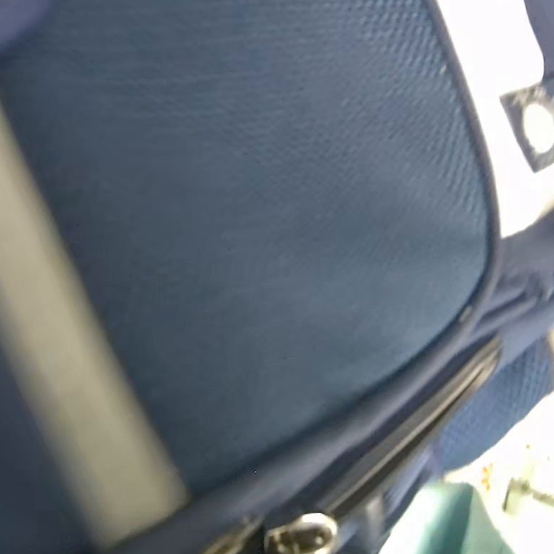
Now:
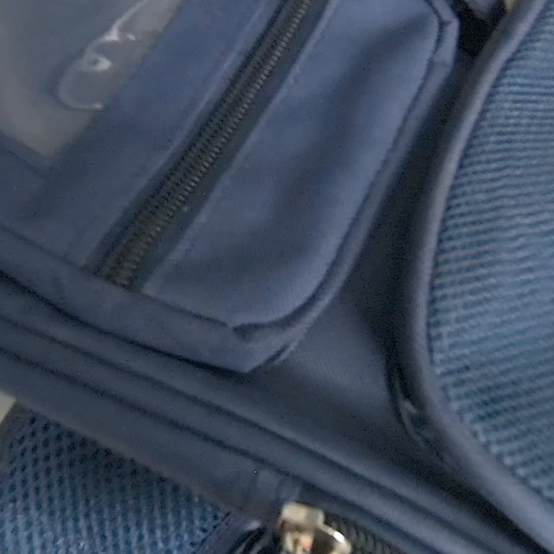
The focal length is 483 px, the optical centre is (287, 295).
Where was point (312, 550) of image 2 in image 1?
moved
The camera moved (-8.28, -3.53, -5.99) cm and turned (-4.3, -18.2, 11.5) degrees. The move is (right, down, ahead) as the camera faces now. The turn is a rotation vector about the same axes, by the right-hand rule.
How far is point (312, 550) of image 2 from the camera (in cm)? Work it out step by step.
Same point in image 1: it moved, so can't triangulate
Estimated depth ≈ 8.7 cm
